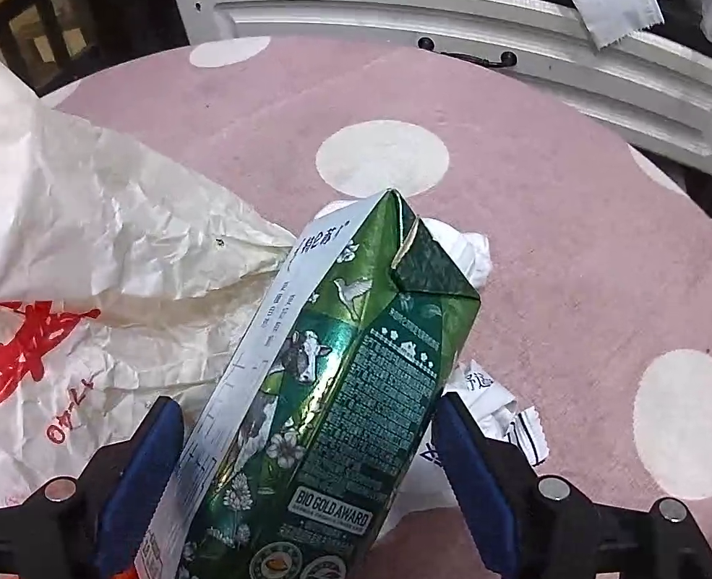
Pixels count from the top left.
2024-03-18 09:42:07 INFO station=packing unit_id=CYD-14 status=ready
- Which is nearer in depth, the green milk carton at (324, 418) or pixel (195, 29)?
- The nearer to the camera, of the green milk carton at (324, 418) and pixel (195, 29), is the green milk carton at (324, 418).
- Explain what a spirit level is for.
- A spirit level shows whether a surface is perfectly horizontal or vertical.
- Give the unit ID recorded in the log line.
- CYD-14
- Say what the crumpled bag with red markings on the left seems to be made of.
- It seems to be made of thin, wrinkled paper.
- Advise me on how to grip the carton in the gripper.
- Firmly, but without crushing its sides.
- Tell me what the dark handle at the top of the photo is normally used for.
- It is normally used for pulling something open.
